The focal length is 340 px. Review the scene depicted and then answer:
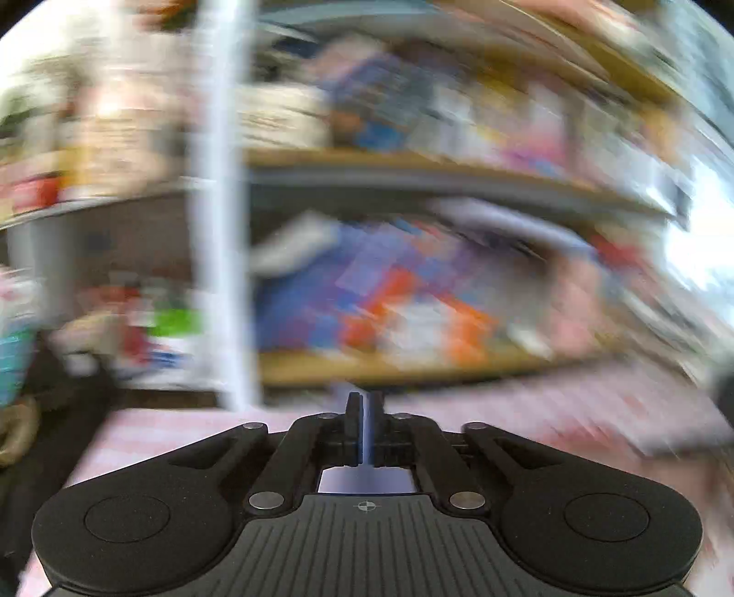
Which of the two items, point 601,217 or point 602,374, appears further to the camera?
point 601,217

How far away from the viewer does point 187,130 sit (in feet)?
1.201

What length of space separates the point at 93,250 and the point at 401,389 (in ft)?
2.335

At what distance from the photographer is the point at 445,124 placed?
0.425m

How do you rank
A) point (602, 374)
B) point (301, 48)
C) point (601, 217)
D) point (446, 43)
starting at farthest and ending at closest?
point (601, 217)
point (602, 374)
point (446, 43)
point (301, 48)

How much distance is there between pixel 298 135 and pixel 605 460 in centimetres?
51.8

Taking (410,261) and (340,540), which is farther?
(410,261)

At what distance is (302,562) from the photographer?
0.044m

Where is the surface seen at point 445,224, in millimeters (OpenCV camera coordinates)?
(116, -138, 495)

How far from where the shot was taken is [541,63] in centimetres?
41.4

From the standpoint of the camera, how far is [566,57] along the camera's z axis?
14.68 inches

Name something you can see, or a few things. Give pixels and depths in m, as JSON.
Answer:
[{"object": "pink cover", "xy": [551, 413], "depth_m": 0.399}, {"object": "white shelf post", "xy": [220, 207], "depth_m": 0.345}]

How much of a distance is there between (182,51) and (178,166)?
0.182 meters

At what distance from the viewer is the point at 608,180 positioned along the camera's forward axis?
16.95 inches

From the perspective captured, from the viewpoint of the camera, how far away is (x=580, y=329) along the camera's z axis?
0.504 meters

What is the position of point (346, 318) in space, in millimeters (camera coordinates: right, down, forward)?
(-32, 2, 503)

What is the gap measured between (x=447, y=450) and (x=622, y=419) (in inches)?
17.70

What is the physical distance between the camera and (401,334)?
46.9cm
